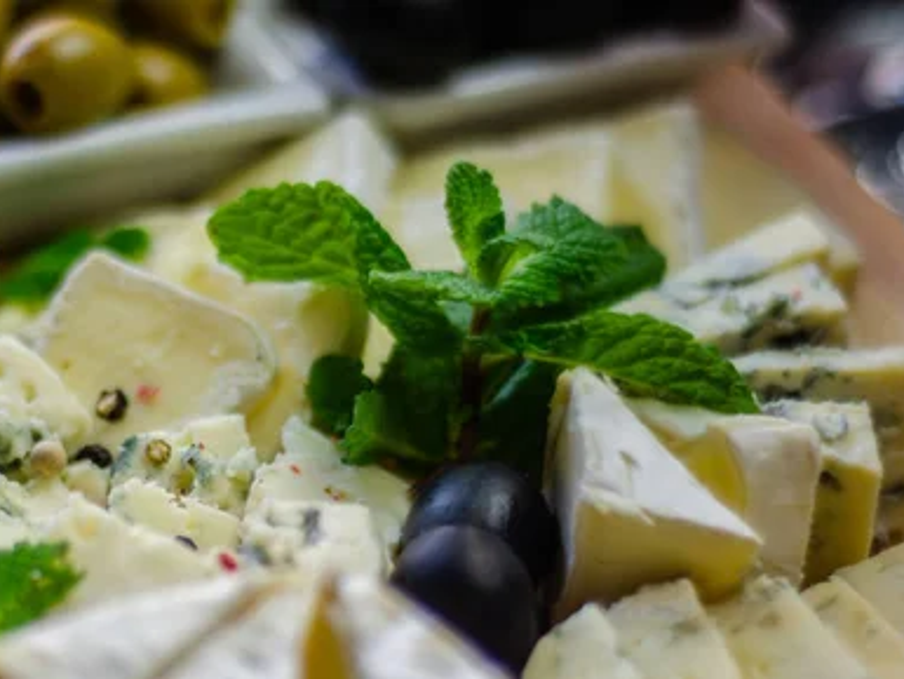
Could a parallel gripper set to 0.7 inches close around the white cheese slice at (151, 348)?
no
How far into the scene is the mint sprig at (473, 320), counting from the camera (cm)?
30.0
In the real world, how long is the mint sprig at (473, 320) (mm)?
72
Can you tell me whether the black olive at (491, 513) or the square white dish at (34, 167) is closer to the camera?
black olive
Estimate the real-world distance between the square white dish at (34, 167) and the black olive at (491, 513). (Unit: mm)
106
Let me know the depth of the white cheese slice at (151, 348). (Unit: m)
0.307
